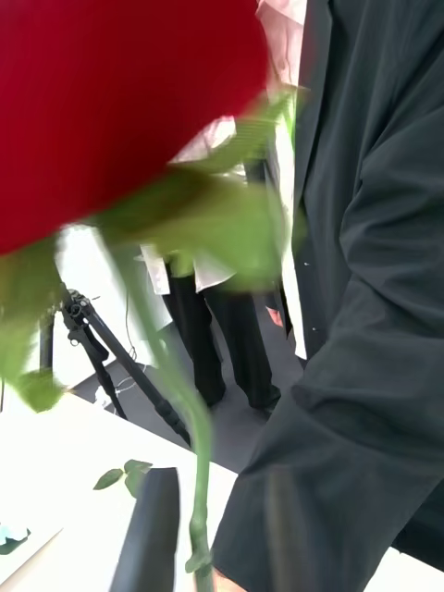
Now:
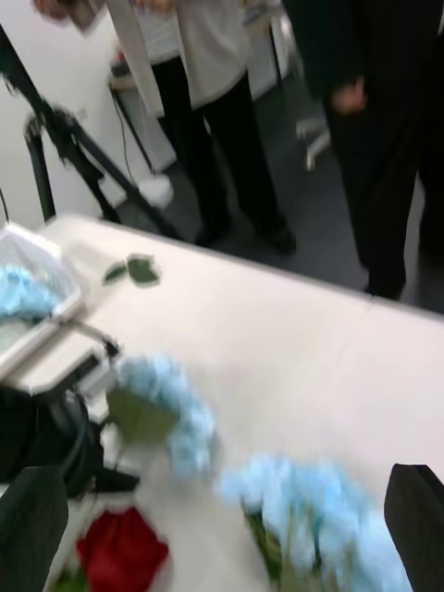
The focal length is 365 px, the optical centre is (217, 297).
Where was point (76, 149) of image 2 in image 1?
[86, 331]
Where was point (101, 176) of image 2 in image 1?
[106, 356]
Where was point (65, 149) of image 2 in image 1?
[76, 332]
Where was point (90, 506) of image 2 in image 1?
out of view
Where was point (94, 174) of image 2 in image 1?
[100, 355]
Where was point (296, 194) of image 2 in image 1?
[290, 366]
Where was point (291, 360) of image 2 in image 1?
out of view
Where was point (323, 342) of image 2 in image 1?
out of view
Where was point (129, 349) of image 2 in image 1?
out of view
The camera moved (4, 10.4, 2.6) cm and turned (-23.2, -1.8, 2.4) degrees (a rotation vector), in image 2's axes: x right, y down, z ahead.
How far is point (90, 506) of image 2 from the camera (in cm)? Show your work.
Match in image 1: out of view, so can't triangulate
Depth by eye: about 42.0 cm
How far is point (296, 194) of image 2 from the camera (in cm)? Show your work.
Match in image 1: (290, 366)
Lens distortion: small
Corrected for the turn = (290, 366) rotated by (23.2, 1.8, -2.4) degrees = (303, 213)
Disparity in y = 213 - 194 = 19 px
Pixels from centre = 213 - 297 = -84 px
Depth = (focal length * move down - pixels from centre * move ahead) / disparity = (365 * 10.4 - (-84) * 2.6) / 19 = (3796 - (-218.4)) / 19 = 4014.4 / 19 = 211.3 cm
